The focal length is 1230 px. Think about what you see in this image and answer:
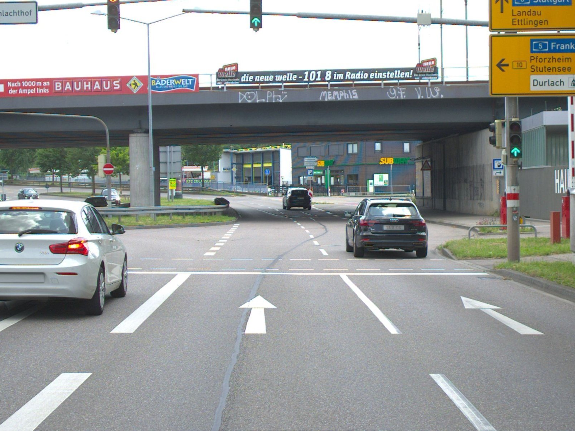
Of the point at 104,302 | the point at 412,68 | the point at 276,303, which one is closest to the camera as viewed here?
the point at 104,302

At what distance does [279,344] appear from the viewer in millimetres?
12566

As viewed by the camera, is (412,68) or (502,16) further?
(412,68)

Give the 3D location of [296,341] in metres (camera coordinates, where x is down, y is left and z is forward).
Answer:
(1.30, -0.09, 12.80)

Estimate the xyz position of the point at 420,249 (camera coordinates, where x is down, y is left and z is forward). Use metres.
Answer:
(0.79, -3.17, 29.24)

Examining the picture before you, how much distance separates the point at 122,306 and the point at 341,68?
168 ft

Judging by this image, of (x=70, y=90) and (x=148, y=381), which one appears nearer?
(x=148, y=381)

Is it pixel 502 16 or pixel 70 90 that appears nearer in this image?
pixel 502 16

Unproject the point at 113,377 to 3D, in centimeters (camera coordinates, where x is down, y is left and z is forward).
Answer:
(133, 143, 1019)

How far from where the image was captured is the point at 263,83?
223ft

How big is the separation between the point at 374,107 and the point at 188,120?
10.6 m

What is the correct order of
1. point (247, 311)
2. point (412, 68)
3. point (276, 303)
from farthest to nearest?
point (412, 68) → point (276, 303) → point (247, 311)

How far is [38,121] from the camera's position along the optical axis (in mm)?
70703

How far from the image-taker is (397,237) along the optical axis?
28.4m

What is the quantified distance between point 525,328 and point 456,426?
6.23 meters

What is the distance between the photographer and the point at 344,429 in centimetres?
806

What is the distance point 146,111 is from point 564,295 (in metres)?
53.0

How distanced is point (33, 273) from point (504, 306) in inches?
253

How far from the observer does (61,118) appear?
231 ft

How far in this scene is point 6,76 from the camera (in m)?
68.6

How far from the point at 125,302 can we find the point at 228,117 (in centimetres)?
5261

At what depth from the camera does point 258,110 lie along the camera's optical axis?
69.2 meters

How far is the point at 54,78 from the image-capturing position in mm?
68213
